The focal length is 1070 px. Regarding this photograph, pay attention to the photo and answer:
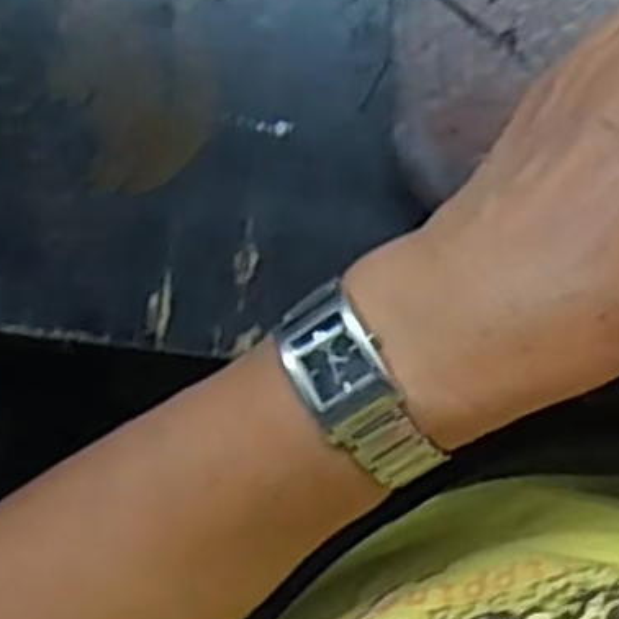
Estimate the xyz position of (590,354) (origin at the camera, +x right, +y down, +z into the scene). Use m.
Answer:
(0.068, 0.011, 0.251)

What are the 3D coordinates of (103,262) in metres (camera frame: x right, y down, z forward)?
(-0.065, -0.015, 0.355)

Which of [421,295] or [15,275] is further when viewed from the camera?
[15,275]

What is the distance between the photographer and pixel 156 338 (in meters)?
0.351

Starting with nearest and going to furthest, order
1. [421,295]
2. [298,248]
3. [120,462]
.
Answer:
[421,295] < [120,462] < [298,248]

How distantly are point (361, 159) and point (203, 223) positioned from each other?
0.054 metres

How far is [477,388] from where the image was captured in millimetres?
253

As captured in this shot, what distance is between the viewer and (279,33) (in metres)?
0.352

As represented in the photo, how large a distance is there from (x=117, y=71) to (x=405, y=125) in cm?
10.1

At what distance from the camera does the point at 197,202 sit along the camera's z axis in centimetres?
35.1

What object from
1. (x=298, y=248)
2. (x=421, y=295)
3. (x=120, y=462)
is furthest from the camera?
(x=298, y=248)

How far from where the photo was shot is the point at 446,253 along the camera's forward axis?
0.858ft

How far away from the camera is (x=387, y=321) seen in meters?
0.262

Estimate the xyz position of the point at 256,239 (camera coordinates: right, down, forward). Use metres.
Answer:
(-0.017, -0.022, 0.349)

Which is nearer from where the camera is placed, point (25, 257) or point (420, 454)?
point (420, 454)

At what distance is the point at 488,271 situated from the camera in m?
0.255

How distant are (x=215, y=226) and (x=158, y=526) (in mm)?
112

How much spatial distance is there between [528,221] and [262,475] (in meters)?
0.090

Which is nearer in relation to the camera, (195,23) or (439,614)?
(439,614)

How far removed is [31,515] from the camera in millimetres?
292

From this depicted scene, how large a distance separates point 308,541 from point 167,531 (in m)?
0.039

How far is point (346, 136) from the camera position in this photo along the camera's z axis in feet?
1.134
